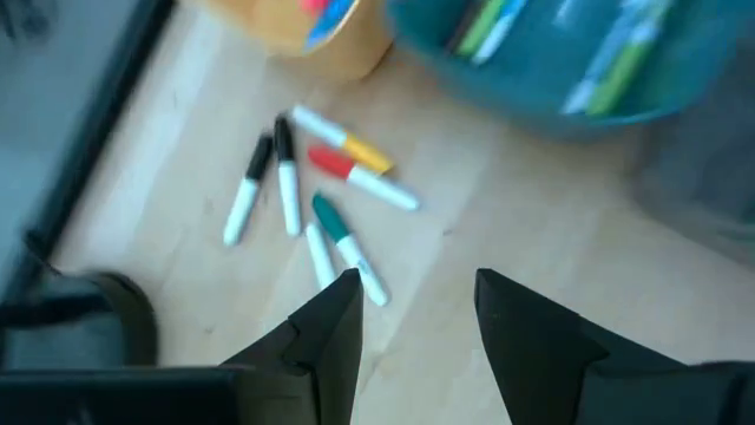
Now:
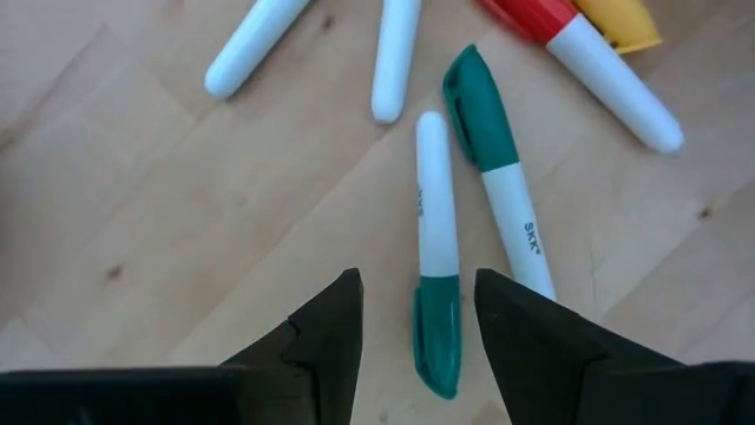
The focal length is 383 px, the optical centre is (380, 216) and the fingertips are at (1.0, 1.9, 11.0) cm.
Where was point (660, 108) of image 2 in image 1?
[401, 193]
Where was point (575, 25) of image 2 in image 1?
[355, 169]
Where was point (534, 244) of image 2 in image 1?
[364, 270]
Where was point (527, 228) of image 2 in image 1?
[359, 263]
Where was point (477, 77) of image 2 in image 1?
[321, 205]
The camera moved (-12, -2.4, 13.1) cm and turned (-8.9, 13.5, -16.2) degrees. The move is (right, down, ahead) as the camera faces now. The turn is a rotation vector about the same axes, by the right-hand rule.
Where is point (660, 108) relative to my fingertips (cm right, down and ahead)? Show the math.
Same point in image 1: (401, 193)
Lens distortion: small
With the camera's turn undone = (401, 193) rotated by (8.9, -13.5, 16.2) degrees = (325, 126)
Parallax in x = 325 - 660 = -335 px
Pixels from centre = 325 - 380 = -55 px
Depth = (focal length * move right - pixels from centre * move ahead) / parallax = (383 * (-12) - (-55) * 13.1) / (-335) = (-4596 - (-720.5)) / (-335) = -3875.5 / (-335) = 11.6 cm
Right of the camera = (x - centre x) * depth / focal length = (660 - 380) * 11.6 / 383 = 8.5 cm
Down from the camera = (y - centre y) * depth / focal length = (108 - 216) * 11.6 / 383 = -3.3 cm
From the fingertips = (right, down, depth) - fingertips = (8.5, -3.3, 11.6) - (1.0, 1.9, 11.0) = (7.5, -5.2, 0.6) cm
Between the fingers? no
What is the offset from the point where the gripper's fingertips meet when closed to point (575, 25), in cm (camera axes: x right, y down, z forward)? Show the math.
Same point in image 1: (355, 169)
Lens distortion: small
With the camera's turn undone = (355, 169) rotated by (8.9, -13.5, 16.2) degrees = (284, 85)
Parallax in x = 284 - 575 = -291 px
Pixels from centre = 284 - 380 = -96 px
Depth = (focal length * move right - pixels from centre * move ahead) / parallax = (383 * (-12) - (-96) * 13.1) / (-291) = (-4596 - (-1257.6)) / (-291) = -3338.4 / (-291) = 11.5 cm
Right of the camera = (x - centre x) * depth / focal length = (575 - 380) * 11.5 / 383 = 5.9 cm
Down from the camera = (y - centre y) * depth / focal length = (25 - 216) * 11.5 / 383 = -5.7 cm
From the fingertips = (right, down, depth) - fingertips = (5.9, -5.7, 11.5) - (1.0, 1.9, 11.0) = (4.9, -7.6, 0.5) cm
Between the fingers? no
